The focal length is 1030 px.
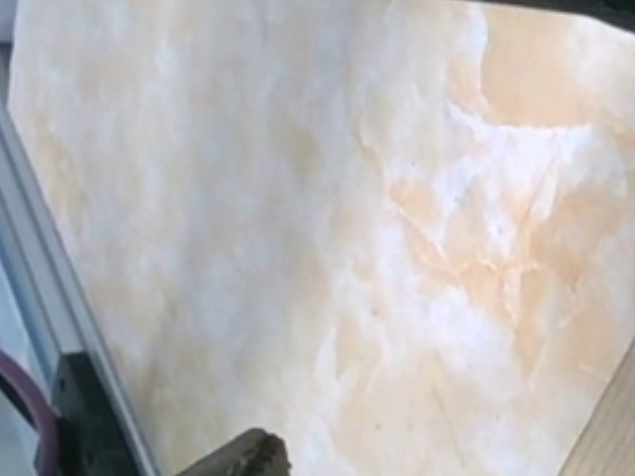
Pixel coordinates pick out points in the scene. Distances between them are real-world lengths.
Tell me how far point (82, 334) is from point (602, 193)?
1.083 feet

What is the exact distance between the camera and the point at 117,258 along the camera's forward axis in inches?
16.78

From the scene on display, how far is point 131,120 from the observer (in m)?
0.399

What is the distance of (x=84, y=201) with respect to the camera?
456 millimetres

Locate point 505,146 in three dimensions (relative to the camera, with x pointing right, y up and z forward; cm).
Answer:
(3.8, 1.9, 20.7)

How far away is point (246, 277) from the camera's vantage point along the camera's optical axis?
0.321 meters

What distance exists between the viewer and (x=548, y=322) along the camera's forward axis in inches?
7.77

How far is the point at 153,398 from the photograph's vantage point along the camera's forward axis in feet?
1.324

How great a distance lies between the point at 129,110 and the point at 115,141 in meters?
0.021

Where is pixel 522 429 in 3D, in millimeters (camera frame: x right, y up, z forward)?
(42, -39, 207)

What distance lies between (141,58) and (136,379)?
12.1cm

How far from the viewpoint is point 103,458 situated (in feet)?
1.403

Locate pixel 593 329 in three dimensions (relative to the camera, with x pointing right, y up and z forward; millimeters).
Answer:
(51, -17, 186)

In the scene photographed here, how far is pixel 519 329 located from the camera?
0.675ft

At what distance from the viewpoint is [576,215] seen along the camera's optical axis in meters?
0.188
